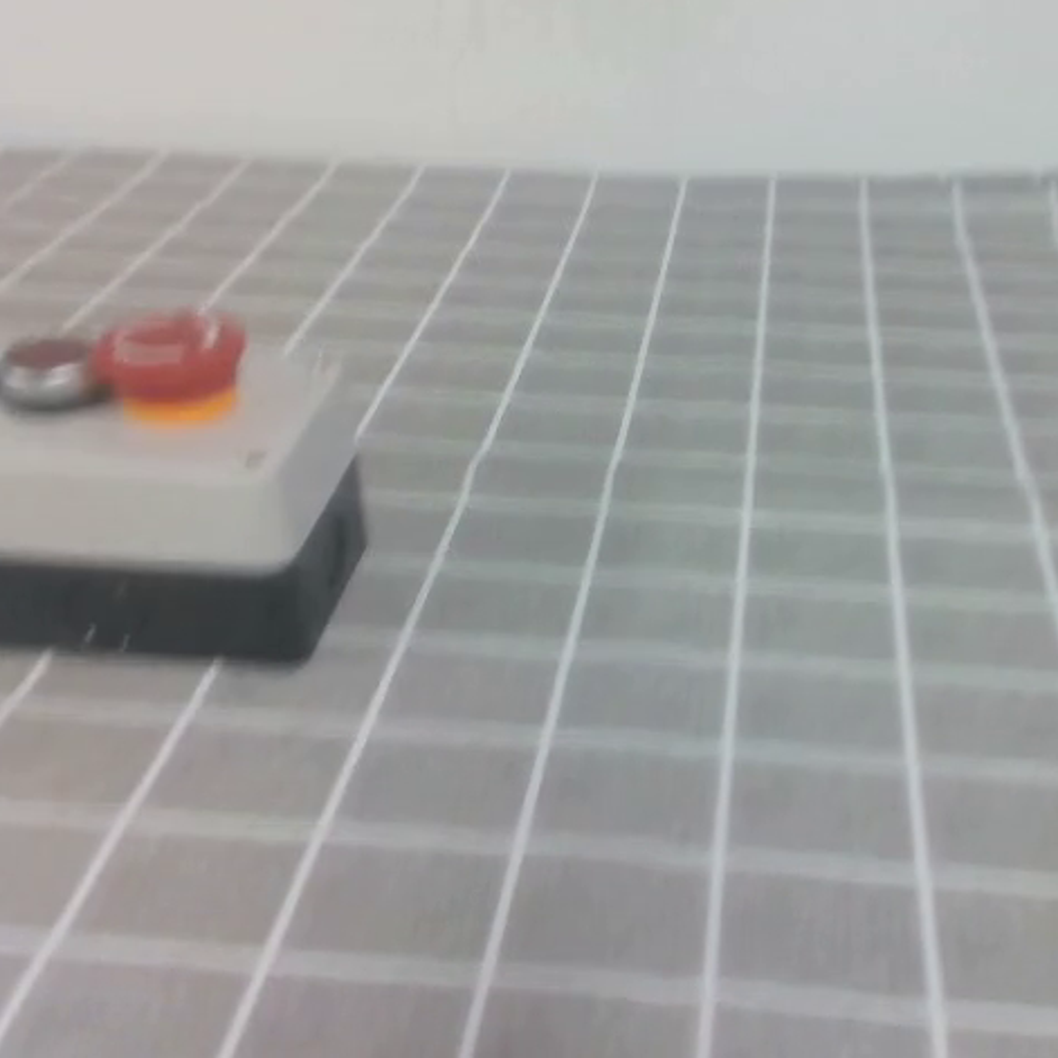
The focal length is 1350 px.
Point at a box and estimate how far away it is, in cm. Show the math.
Location: (171, 486)
Opposite edges: (172, 313), (172, 657)
Size in the image = 657 - 313 = 344 px
True size ~ 9.3 cm
Distance = focal length * true size / size in the image = 1350 * 9.3 / 344 = 36.5 cm
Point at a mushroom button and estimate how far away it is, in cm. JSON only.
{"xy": [174, 358], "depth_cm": 34.4}
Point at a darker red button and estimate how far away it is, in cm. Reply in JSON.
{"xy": [48, 374], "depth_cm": 34.7}
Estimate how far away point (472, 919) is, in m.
0.302
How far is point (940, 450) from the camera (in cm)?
48.2
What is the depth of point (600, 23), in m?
0.699
